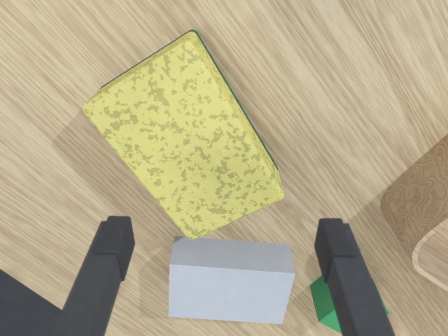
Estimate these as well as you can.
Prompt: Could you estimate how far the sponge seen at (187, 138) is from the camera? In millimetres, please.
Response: 190 mm.

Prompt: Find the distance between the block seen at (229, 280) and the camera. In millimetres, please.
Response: 250 mm.

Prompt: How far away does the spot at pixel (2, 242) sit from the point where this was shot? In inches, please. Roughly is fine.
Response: 11 in.

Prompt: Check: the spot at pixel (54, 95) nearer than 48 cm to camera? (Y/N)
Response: Y.

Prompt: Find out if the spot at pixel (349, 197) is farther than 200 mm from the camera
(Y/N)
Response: Y.

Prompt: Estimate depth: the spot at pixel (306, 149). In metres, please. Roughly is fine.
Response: 0.23 m.

